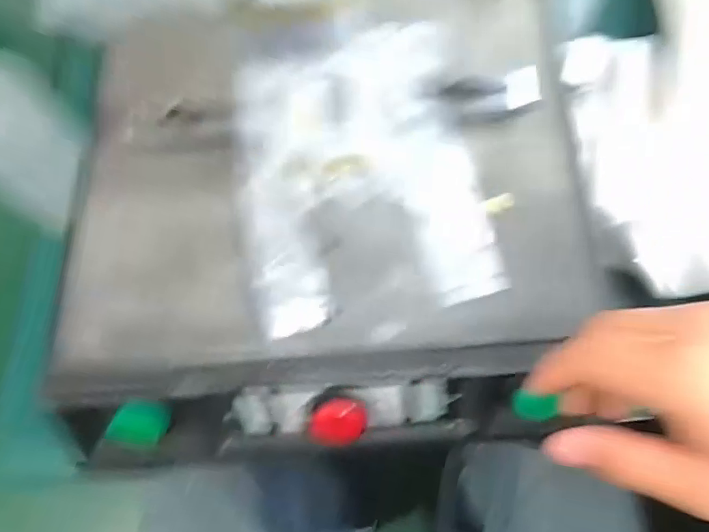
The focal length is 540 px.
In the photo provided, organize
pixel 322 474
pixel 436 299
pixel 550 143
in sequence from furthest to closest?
pixel 322 474, pixel 550 143, pixel 436 299

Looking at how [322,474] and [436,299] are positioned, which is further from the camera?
[322,474]

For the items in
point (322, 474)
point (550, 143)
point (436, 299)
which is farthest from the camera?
point (322, 474)

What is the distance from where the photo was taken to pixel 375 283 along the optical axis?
35.7 centimetres

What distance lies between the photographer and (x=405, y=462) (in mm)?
1002

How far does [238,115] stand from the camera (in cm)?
37.9

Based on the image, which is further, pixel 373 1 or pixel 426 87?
pixel 373 1

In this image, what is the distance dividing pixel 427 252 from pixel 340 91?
12.9cm

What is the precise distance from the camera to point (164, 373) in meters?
0.366

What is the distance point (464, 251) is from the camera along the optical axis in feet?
1.169

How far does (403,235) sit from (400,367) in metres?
0.090

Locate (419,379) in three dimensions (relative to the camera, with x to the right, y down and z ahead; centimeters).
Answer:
(4.4, 7.6, 35.9)

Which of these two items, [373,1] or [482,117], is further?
[373,1]

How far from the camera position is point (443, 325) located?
1.137ft

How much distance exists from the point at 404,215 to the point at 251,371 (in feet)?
0.475

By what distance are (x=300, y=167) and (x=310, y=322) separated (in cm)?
10.6

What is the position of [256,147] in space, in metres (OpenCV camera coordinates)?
(-0.064, -0.080, 0.376)

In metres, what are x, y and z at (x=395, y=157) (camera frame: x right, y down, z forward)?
(0.029, -0.076, 0.376)

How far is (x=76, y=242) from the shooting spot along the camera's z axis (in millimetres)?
401

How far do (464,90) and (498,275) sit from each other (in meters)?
0.136

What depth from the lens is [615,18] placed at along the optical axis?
20.46 inches

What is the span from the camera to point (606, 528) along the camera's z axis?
1.482 ft

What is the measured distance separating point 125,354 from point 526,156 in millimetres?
302
